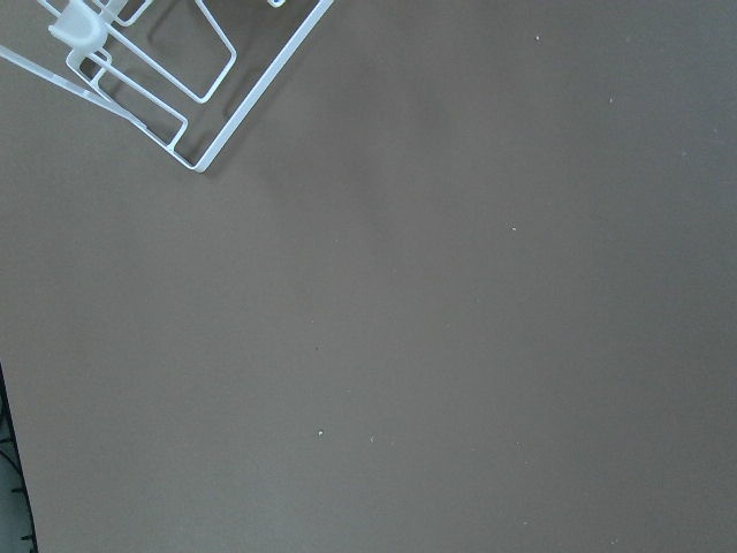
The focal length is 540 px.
depth of the spot at <279, 269>
In inches, please.
15.4
Let me know the depth of the spot at <682, 378>. In inches, please.
14.3
Find the distance between the spot at <409, 479> and the spot at <366, 88>. In inches, please.
11.1
distance from the spot at <565, 349> to the spot at <279, 269> in inches?
8.3
What depth does the camera see the spot at <369, 285> at in inches?
15.1
